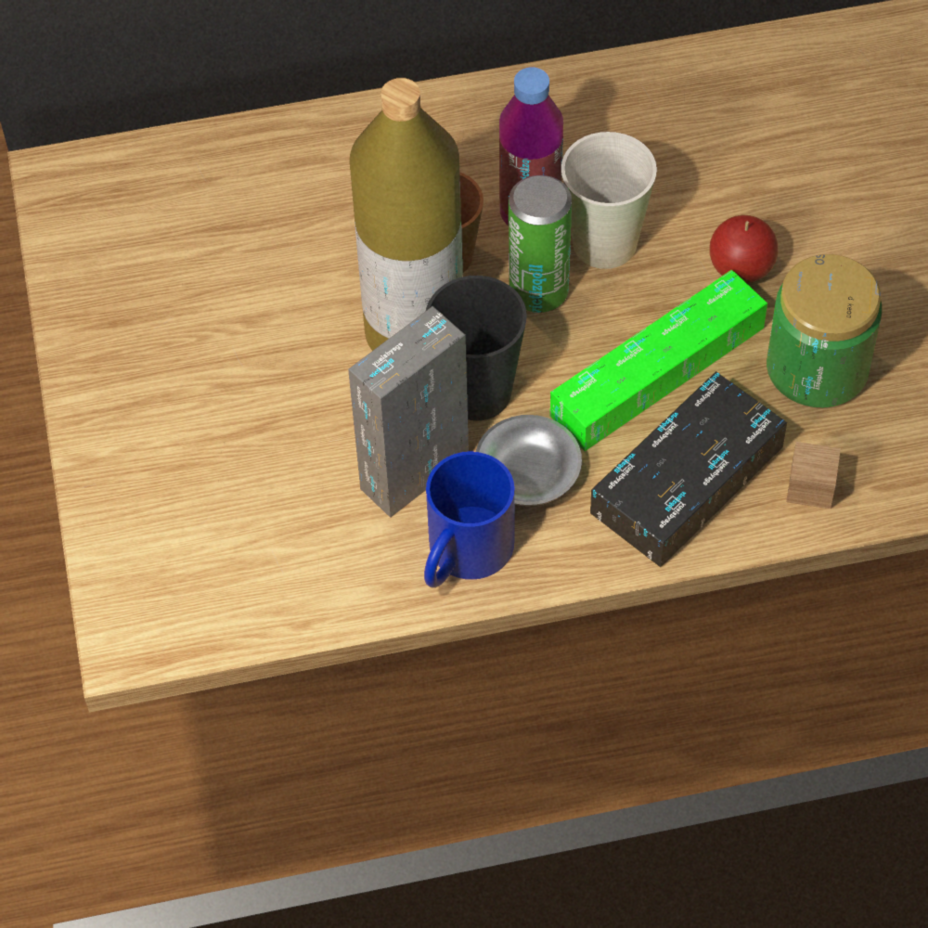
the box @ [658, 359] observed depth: 2.04 meters
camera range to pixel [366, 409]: 1.89 meters
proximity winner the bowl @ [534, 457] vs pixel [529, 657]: the bowl @ [534, 457]
